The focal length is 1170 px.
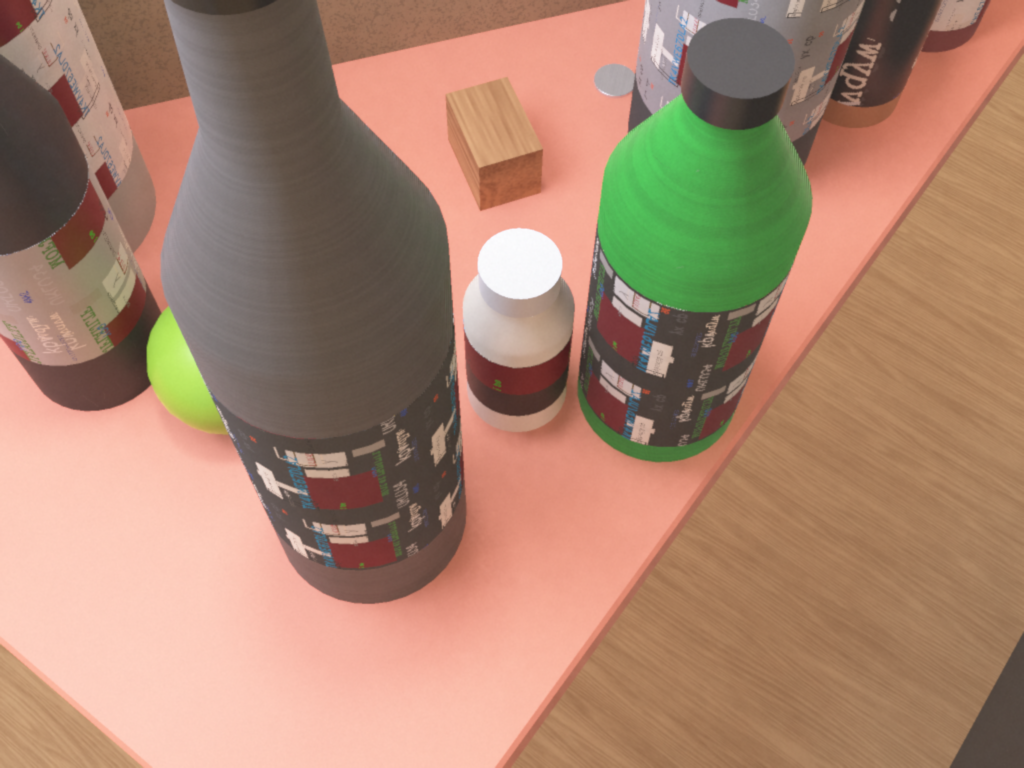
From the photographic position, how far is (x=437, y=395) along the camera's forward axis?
34.4cm

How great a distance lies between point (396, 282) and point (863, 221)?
12.72 inches

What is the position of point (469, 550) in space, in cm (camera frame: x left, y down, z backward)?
(1.7, 6.6, -46.7)

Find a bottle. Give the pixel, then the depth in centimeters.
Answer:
(693, 249), 35.9 centimeters

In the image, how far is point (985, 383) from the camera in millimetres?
1410

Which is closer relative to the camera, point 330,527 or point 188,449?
point 330,527

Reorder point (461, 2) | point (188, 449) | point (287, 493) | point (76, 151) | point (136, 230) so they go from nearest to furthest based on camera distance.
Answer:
point (287, 493)
point (76, 151)
point (188, 449)
point (136, 230)
point (461, 2)

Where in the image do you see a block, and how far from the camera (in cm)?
(494, 143), 52.4 cm

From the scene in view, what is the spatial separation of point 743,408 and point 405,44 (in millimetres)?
253

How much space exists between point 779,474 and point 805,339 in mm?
865

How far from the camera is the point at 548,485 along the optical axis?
481mm

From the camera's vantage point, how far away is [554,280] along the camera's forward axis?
41.5cm

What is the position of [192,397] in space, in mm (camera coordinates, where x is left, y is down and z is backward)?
(122, 5, -450)

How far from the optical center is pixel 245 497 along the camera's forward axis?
0.477m

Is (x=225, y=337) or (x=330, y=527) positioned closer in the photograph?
(x=225, y=337)

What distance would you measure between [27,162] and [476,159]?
8.00 inches

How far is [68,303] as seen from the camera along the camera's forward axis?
1.404ft

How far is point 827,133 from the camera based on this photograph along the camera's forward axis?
569mm

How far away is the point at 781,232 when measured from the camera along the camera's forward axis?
0.363 m
